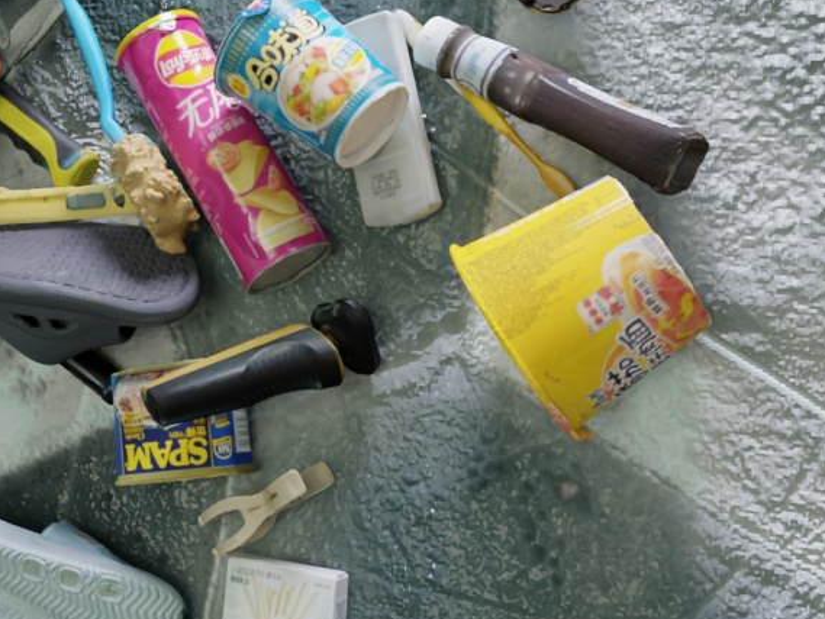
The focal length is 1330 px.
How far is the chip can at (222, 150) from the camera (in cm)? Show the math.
Opposite edges: (143, 21), (294, 279)
Physical span parallel to the image plane ≈ 21.9 cm
Span in pixels = √((294 - 143)² + (279 - 21)²) = 299 px
Depth = focal length × physical span / span in pixels = 1330 × 21.9 / 299 = 97.4 cm
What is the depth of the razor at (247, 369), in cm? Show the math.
Opposite edges: (144, 407), (375, 327)
Physical span parallel to the image plane ≈ 16.9 cm
Span in pixels = √((375 - 144)² + (407 - 327)²) = 244 px
Depth = focal length × physical span / span in pixels = 1330 × 16.9 / 244 = 92.1 cm
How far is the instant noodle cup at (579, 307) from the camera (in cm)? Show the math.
Opposite edges: (452, 245), (585, 438)
Physical span parallel to the image plane ≈ 14.4 cm
Span in pixels = √((585 - 452)² + (438 - 245)²) = 234 px
Depth = focal length × physical span / span in pixels = 1330 × 14.4 / 234 = 81.8 cm
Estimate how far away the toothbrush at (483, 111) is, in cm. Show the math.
Opposite edges: (397, 13), (570, 194)
Physical span parallel to the image plane ≈ 17.3 cm
Span in pixels = √((570 - 397)² + (194 - 13)²) = 250 px
Depth = focal length × physical span / span in pixels = 1330 × 17.3 / 250 = 92.0 cm
